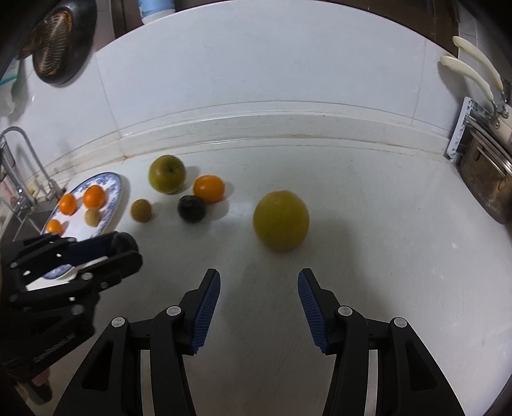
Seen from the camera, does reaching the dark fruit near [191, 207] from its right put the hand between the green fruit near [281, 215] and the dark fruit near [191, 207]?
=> yes
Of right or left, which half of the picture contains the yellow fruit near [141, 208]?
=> left
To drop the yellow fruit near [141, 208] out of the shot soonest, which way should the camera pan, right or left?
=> right
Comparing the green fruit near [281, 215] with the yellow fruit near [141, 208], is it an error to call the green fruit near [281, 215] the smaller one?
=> yes
